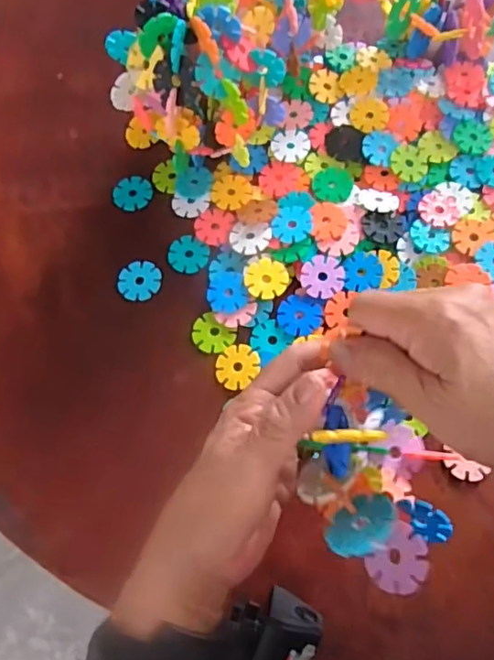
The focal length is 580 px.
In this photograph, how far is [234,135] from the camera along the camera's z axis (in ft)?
1.356

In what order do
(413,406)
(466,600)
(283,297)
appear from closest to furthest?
(413,406) < (466,600) < (283,297)

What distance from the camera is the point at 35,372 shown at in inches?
16.41

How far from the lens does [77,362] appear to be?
0.420 m

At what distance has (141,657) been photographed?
10.24 inches

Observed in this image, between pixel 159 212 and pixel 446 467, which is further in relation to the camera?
pixel 159 212

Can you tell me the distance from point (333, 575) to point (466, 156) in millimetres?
325

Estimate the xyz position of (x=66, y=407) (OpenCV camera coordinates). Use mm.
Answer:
(-122, 52, 404)

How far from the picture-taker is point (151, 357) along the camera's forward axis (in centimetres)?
42.0

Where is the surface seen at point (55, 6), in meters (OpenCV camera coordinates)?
(-0.181, -0.306, 0.552)

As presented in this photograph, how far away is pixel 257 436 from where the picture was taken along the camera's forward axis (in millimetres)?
261

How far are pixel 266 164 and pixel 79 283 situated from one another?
17.4cm

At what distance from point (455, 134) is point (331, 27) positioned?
131 mm

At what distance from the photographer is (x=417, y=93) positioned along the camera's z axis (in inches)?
18.44

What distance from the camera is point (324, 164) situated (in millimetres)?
459

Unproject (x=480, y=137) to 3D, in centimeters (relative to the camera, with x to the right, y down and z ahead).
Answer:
(18.7, -15.4, 45.0)

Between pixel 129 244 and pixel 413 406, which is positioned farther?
pixel 129 244

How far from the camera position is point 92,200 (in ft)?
1.551

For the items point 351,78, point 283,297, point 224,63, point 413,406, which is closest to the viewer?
point 413,406

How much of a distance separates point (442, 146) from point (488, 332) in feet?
0.904

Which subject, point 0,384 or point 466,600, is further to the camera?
point 0,384

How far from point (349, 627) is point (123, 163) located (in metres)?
0.378

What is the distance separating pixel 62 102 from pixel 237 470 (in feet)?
1.301
